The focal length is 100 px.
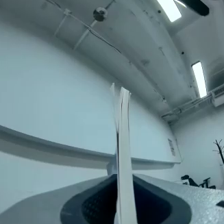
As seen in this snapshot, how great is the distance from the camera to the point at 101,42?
1.65 meters

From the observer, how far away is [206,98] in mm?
2746

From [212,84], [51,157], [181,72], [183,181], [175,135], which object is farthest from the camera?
[175,135]

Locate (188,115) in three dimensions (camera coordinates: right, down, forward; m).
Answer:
(3.054, 0.072, 3.539)

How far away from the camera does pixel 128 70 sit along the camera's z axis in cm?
210.6

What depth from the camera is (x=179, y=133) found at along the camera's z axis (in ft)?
11.72

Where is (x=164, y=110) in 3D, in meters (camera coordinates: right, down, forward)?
(1.764, -0.097, 3.241)

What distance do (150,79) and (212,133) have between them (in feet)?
9.68

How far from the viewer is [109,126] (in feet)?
4.51

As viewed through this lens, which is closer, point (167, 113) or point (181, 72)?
point (181, 72)

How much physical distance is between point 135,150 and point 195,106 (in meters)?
3.33

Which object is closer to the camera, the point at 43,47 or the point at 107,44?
the point at 43,47

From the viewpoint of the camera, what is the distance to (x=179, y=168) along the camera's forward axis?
9.672 feet

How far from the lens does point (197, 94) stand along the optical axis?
2792 mm

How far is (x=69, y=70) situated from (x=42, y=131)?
91.5cm

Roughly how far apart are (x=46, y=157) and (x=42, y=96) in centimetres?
57.2

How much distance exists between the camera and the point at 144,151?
5.523 feet
